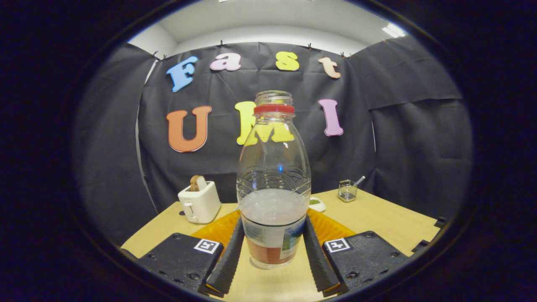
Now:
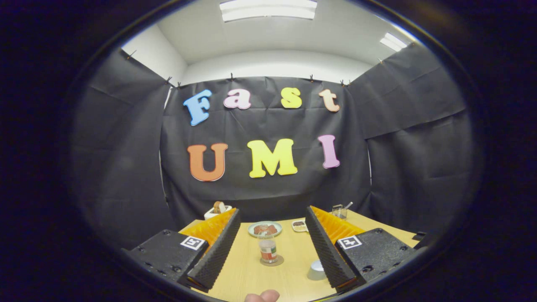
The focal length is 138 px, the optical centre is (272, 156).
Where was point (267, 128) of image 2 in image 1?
[259, 88]
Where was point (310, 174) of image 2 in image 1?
[310, 142]
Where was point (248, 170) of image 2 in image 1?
[236, 136]
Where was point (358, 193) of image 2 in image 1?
[363, 168]
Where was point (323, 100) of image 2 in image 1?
[322, 66]
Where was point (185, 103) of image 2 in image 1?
[168, 71]
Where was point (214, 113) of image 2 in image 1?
[199, 77]
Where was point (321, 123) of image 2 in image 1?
[321, 87]
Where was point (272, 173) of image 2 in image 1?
[264, 139]
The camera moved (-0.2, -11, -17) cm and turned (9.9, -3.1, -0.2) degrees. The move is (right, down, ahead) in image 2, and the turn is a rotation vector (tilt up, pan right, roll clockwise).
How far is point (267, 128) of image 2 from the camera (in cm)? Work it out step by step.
Same point in image 1: (259, 88)
Lens distortion: too large to triangulate
Estimated depth ≈ 106.1 cm
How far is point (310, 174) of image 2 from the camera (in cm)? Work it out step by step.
Same point in image 1: (310, 142)
Lens distortion: small
Without the rotation = (310, 142) rotated by (-9.9, 3.1, 0.2) degrees = (318, 166)
Parallax in x = 318 - 310 = 8 px, too small to triangulate
Estimated depth ≈ 100.1 cm
